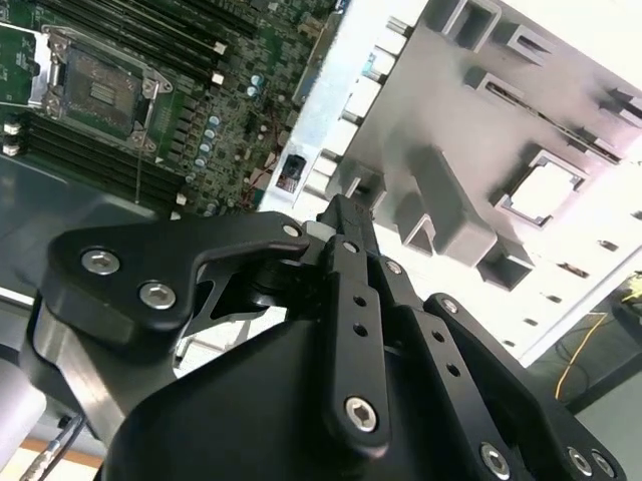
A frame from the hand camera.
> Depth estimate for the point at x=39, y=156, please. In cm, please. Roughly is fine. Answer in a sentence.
The estimated depth of the point at x=39, y=156 from the camera is 36 centimetres.
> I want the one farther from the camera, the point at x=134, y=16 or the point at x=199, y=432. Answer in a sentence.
Between the point at x=134, y=16 and the point at x=199, y=432, the greater distance from the camera belongs to the point at x=134, y=16.
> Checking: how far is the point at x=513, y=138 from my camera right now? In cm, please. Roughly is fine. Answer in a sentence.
The z-distance from the camera to the point at x=513, y=138 is 34 centimetres.
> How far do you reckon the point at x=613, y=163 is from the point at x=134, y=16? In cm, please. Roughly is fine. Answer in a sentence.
A straight line from the point at x=613, y=163 to the point at x=134, y=16 would be 40 centimetres long.
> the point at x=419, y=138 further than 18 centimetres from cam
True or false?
true
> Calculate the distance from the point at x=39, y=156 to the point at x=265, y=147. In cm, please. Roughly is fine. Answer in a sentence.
Measured point to point, the point at x=39, y=156 and the point at x=265, y=147 are 21 centimetres apart.
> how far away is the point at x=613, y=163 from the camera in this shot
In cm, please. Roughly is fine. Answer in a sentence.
The camera is separated from the point at x=613, y=163 by 33 centimetres.
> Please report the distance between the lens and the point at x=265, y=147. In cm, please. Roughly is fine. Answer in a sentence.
The z-distance from the camera to the point at x=265, y=147 is 34 centimetres.
